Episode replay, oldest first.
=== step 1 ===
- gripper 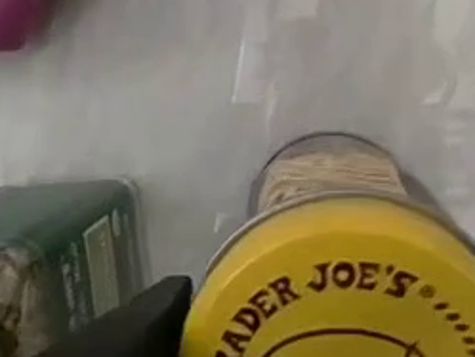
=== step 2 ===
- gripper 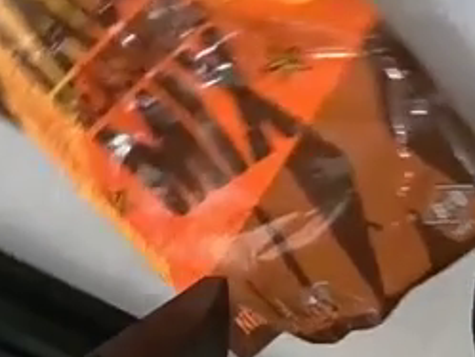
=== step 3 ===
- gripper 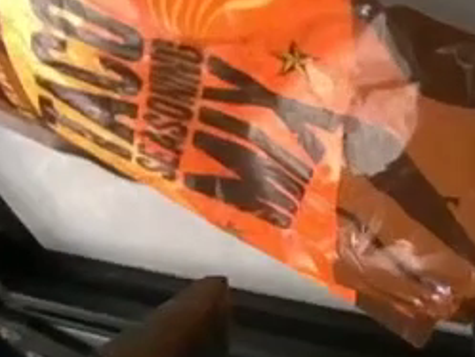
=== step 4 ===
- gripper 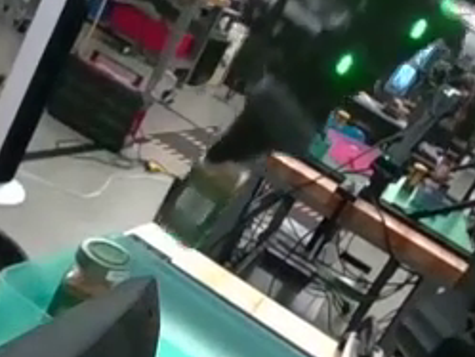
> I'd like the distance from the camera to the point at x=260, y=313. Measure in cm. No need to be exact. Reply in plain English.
I'd estimate 77 centimeters.
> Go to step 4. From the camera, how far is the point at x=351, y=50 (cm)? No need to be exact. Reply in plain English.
Depth: 45 centimeters.
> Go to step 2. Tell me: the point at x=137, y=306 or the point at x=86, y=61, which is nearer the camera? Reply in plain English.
The point at x=86, y=61.
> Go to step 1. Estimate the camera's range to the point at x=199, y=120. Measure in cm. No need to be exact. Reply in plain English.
The camera is 19 centimeters from the point at x=199, y=120.
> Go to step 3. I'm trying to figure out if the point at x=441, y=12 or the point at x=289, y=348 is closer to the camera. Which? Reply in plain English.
the point at x=441, y=12
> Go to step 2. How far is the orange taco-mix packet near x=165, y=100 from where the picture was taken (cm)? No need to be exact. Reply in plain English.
About 10 centimeters from the camera.
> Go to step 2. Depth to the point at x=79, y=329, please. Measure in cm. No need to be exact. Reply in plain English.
Somewhere near 16 centimeters.
